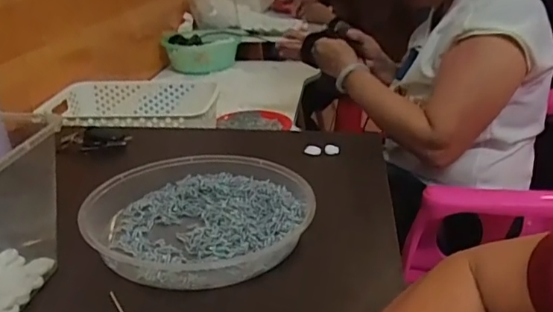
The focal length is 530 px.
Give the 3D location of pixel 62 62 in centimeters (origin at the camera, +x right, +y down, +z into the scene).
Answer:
(-69.4, -30.3, 172.5)

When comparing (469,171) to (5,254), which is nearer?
(5,254)

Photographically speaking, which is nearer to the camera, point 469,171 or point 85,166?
point 85,166

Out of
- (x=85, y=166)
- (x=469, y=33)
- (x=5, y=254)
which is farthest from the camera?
(x=469, y=33)

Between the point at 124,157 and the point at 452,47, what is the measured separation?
1.942 ft

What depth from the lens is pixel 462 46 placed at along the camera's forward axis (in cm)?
92.8

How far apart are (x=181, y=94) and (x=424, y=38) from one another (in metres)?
0.51

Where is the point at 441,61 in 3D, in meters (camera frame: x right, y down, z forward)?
(0.300, -0.171, 0.967)

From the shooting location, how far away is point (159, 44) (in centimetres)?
166.1

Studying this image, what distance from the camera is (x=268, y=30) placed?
1731mm

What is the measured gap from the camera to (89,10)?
155.3cm

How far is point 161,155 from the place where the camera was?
82.1cm

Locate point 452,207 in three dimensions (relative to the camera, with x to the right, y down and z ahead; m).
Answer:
(0.294, 0.085, 0.890)

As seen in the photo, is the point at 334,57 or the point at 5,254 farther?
the point at 334,57

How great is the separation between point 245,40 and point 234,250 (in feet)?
4.28

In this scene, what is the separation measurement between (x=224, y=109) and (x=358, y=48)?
1.211 ft

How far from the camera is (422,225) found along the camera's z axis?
0.92m

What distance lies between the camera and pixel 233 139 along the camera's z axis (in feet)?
2.70

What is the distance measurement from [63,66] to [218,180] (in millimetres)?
1312

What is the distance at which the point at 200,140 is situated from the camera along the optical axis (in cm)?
84.6

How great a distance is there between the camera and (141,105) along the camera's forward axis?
43.99 inches

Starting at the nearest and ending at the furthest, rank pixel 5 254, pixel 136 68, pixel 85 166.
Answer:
pixel 5 254 < pixel 85 166 < pixel 136 68

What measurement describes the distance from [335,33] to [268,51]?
0.77 m
